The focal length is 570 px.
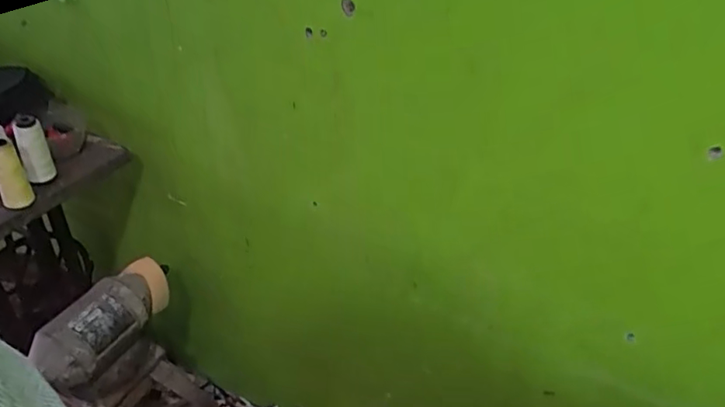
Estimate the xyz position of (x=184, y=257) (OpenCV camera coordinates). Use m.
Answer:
(-0.407, 0.123, 1.288)

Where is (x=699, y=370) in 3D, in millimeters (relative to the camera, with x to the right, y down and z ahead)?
(445, 221, 751)

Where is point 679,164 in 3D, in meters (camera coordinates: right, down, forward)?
(0.356, -0.044, 0.639)

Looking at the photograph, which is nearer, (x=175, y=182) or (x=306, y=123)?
(x=306, y=123)

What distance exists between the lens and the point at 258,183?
1.109m

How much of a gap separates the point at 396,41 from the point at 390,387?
0.764 m

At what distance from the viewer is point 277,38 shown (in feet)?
2.817

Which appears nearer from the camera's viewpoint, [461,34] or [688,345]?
[461,34]

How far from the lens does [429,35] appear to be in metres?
0.634

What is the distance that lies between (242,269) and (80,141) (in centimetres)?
41.3

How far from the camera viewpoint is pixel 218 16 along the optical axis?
0.878 metres

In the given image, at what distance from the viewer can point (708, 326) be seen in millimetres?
709

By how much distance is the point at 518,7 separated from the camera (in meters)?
0.481

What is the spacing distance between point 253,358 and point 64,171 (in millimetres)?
616

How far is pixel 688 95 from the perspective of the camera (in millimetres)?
566

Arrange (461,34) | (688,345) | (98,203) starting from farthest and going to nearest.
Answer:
(98,203)
(688,345)
(461,34)

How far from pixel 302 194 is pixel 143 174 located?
1.279 ft

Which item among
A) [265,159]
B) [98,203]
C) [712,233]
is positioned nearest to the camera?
[712,233]

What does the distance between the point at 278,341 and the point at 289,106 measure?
1.979 feet

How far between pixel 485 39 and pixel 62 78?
0.913 m

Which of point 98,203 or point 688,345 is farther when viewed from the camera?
point 98,203

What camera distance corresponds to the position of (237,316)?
1.305 metres

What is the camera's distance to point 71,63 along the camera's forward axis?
111.3cm
